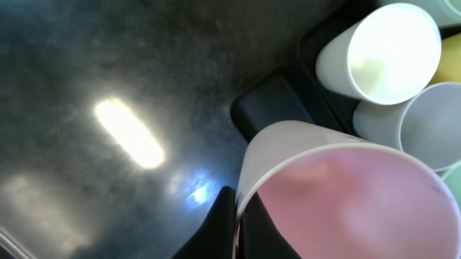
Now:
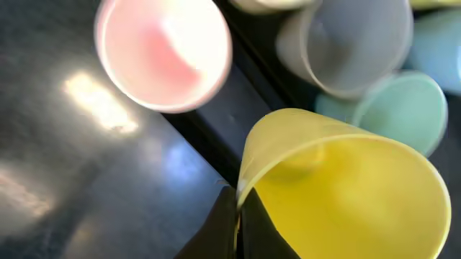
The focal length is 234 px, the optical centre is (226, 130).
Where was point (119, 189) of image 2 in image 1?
hidden
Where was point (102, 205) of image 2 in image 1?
hidden
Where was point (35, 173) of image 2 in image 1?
[144, 210]
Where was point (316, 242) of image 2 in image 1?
out of view
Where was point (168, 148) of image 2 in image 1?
hidden
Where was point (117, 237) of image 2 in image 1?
out of view
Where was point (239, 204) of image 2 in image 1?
on the gripper
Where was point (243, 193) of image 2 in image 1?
on the gripper
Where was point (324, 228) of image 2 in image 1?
out of view
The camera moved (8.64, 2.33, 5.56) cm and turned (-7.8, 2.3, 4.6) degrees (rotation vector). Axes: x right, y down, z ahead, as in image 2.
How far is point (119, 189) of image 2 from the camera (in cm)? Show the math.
In image 1: hidden, so can't triangulate
Estimated depth ≈ 24.6 cm
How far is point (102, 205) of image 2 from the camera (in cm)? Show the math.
In image 1: hidden, so can't triangulate
Estimated depth ≈ 24.8 cm
